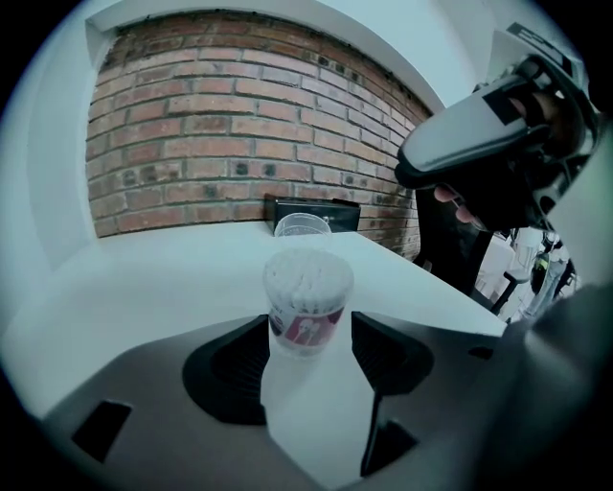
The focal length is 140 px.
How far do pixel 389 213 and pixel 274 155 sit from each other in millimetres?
598

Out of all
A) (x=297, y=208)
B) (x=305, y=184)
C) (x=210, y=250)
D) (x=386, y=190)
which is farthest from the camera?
(x=386, y=190)

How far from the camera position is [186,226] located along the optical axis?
0.326 metres

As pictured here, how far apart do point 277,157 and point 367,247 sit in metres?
0.340

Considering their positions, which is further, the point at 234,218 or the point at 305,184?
the point at 305,184

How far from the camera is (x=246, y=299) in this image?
0.149 meters

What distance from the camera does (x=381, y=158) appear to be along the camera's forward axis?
524 millimetres

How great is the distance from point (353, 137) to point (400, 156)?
0.516m

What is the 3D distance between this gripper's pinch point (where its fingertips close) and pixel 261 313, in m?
0.064

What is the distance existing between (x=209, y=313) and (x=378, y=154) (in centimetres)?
70.7

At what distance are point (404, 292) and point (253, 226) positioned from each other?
355 millimetres

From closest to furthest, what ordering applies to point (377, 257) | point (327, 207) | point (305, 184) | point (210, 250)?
point (210, 250), point (377, 257), point (327, 207), point (305, 184)

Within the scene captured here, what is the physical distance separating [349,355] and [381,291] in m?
0.106

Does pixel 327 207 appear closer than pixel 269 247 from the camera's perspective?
No

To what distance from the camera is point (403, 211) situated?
0.723 metres

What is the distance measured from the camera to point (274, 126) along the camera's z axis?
32.8 cm

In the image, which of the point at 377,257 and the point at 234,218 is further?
the point at 234,218

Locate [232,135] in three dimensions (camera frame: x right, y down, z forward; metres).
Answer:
(-0.196, -0.281, 0.296)

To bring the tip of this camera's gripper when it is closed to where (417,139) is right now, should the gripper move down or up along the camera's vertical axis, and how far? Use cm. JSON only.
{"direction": "up", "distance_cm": 10.4}

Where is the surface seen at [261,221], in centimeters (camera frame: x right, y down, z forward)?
(-13.7, -7.0, 41.2)

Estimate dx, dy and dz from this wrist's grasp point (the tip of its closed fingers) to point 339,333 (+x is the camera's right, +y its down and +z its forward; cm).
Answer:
(2.1, 3.0, 1.3)

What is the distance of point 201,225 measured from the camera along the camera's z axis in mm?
339

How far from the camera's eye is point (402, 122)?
0.493m

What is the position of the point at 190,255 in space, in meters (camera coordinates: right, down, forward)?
(-0.204, 0.019, 0.209)

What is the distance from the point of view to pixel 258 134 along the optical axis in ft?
1.056

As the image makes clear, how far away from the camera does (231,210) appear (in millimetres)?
372

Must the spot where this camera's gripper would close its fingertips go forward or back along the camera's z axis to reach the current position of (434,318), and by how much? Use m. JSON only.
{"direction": "forward", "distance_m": 0.022}
